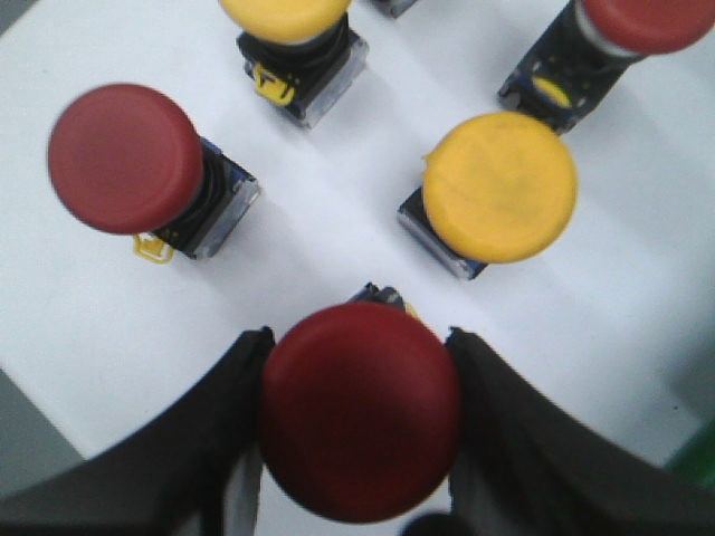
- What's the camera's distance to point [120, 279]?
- 211 mm
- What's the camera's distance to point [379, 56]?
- 216 mm
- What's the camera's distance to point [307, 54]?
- 165 mm
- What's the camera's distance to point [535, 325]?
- 209 mm
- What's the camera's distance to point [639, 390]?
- 206 mm
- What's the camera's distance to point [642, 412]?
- 205 mm
